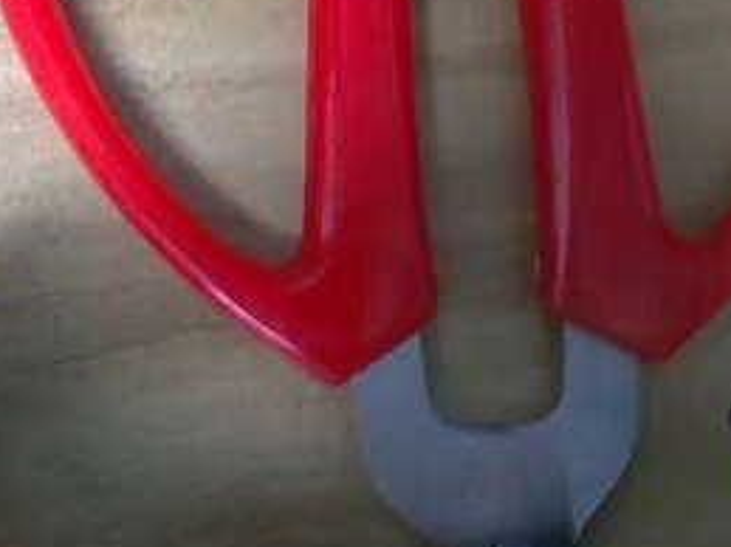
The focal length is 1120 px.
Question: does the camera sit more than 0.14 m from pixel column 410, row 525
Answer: no

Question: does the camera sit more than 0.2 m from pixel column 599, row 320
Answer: no

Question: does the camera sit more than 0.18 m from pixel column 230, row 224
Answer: no

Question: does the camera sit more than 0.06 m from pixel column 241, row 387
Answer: yes

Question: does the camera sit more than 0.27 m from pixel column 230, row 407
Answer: no

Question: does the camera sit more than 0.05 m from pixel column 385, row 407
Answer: yes

